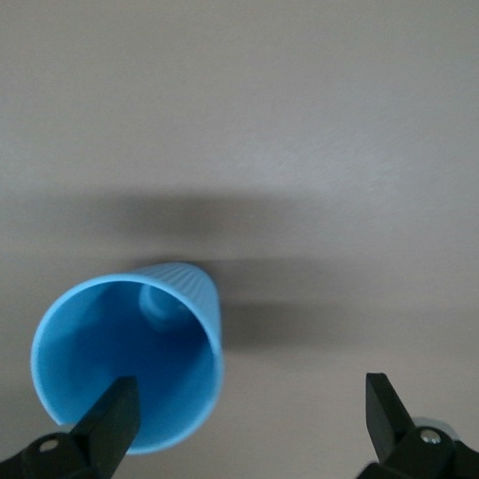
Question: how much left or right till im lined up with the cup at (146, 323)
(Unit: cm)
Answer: 7.9cm left

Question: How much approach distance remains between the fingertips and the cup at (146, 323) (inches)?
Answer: 4.0in

